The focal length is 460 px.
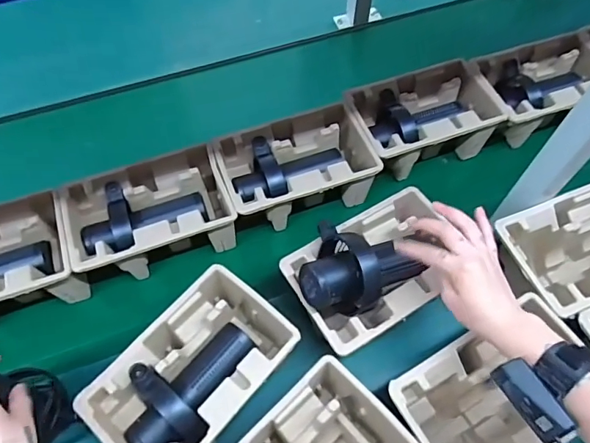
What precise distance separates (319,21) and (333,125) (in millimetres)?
416

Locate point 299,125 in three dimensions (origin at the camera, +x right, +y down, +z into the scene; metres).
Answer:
(0.008, -0.153, 0.730)

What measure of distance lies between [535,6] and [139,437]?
1248mm

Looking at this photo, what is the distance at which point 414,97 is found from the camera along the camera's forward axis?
0.74m

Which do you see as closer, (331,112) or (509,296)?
(509,296)

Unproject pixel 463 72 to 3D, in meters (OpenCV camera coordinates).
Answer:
(0.284, -0.252, 0.772)

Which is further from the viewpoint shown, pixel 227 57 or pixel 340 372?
pixel 227 57

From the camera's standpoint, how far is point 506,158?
82.5cm

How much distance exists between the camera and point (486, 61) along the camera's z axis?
76.5cm

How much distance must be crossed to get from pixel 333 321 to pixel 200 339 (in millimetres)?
170

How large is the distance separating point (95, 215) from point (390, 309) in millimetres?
436

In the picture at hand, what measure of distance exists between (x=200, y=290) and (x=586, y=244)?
0.57m

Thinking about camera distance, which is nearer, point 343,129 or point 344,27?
point 343,129

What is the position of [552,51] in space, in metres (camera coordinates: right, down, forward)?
(0.449, -0.297, 0.800)

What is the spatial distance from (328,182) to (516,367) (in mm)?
342

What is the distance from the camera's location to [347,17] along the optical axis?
964 millimetres

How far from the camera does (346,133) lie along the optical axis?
2.428ft

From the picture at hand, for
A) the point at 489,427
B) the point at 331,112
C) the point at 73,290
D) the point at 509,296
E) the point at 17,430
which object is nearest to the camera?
the point at 17,430

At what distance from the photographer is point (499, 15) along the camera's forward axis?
1133 mm

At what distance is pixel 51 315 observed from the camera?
67.9cm

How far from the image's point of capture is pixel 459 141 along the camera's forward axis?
0.79 m

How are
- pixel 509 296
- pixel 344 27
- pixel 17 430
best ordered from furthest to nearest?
pixel 344 27 → pixel 509 296 → pixel 17 430

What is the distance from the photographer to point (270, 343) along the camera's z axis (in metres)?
0.63
